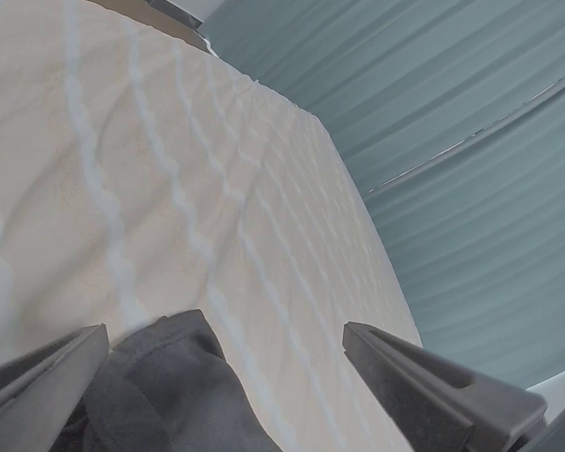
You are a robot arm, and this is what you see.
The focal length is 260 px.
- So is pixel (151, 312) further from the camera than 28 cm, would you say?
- Nope
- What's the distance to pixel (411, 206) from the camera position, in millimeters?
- 1376 mm
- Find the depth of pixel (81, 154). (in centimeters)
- 13.1 cm
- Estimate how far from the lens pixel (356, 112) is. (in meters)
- 1.401 m
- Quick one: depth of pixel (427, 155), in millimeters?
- 1301 mm
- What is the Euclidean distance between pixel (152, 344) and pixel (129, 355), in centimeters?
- 1.5 cm
